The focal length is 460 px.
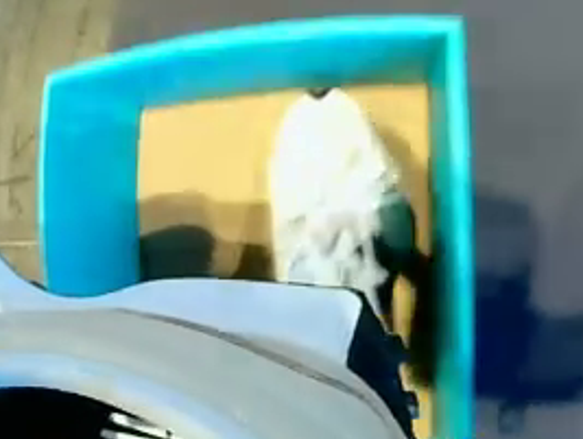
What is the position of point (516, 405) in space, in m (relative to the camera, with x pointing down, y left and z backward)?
(0.178, -0.209, -0.376)

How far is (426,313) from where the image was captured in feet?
1.241

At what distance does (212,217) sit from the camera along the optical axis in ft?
1.392

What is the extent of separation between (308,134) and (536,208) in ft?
0.698

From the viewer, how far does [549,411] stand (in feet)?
1.211

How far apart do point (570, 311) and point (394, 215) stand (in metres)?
0.200

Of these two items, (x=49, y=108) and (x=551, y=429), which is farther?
(x=551, y=429)

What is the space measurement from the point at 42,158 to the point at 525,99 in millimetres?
405

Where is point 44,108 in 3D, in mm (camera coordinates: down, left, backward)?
(-86, 192, -309)

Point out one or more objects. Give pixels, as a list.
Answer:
- white shoe [147, 437]

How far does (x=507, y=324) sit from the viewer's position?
37.7 cm

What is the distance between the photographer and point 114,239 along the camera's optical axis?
40.3 cm

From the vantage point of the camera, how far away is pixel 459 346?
257mm

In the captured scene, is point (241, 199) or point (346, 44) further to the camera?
point (241, 199)

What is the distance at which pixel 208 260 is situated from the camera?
1.398 feet

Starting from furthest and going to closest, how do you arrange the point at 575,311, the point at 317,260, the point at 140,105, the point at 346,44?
the point at 140,105
the point at 575,311
the point at 317,260
the point at 346,44

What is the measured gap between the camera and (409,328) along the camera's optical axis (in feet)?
1.271

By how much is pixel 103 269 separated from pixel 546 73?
1.426ft
